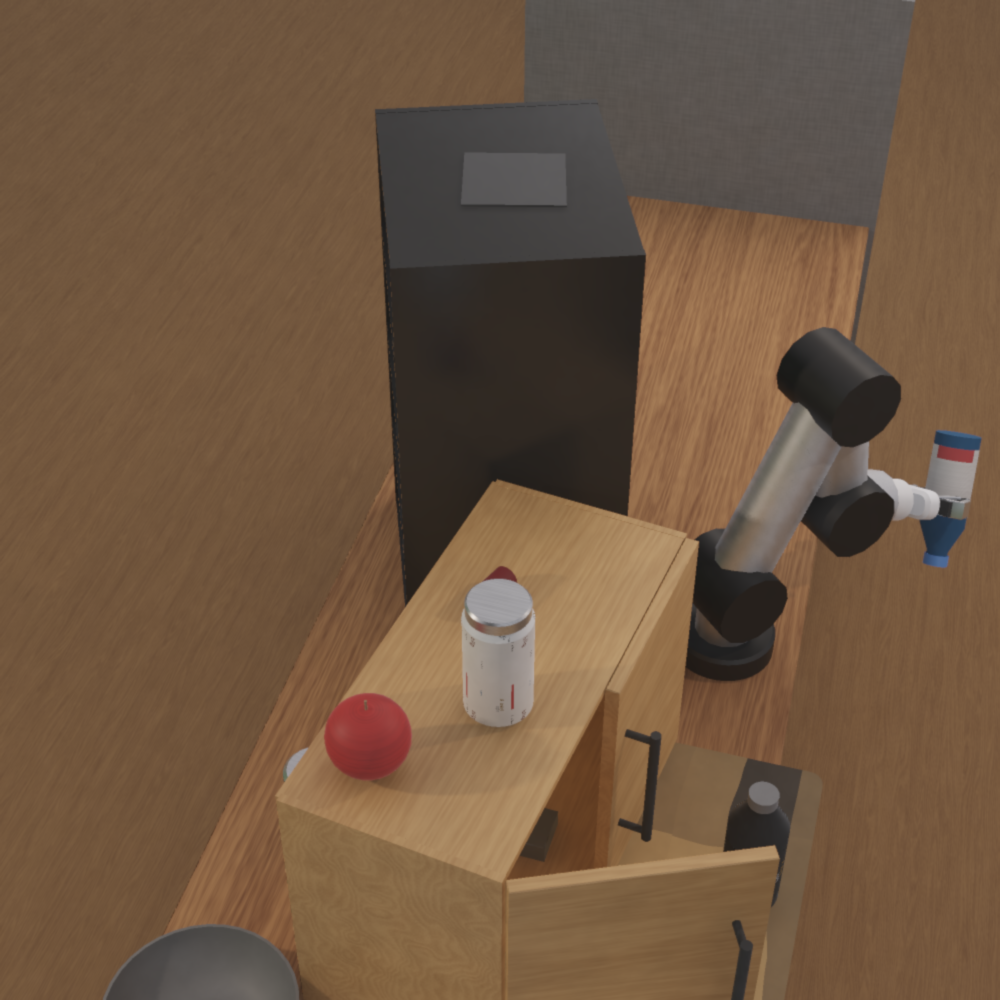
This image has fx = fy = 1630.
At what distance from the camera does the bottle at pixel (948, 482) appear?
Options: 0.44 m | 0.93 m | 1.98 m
1.98 m
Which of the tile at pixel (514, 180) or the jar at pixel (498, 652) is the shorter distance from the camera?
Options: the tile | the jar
the jar
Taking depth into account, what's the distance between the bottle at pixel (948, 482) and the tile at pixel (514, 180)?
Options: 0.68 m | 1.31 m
0.68 m
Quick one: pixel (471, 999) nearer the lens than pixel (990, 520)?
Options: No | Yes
Yes
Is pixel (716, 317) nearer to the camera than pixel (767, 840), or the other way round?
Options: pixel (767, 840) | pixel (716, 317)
pixel (767, 840)
